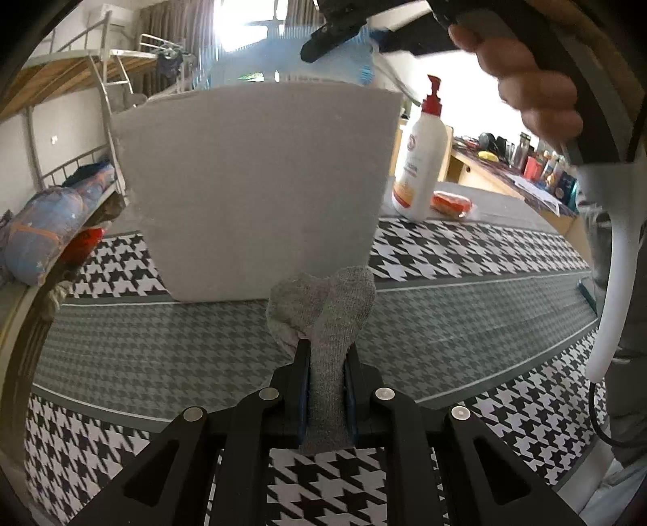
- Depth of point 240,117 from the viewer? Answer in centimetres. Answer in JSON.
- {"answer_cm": 10.0}
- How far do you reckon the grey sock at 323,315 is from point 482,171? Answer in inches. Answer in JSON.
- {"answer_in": 36.7}
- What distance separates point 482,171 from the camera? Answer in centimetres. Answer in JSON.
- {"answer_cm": 71.3}
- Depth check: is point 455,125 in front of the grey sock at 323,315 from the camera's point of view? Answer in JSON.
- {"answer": false}
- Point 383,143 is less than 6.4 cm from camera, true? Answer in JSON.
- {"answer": false}
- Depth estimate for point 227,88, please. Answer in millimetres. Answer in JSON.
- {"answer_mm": 87}
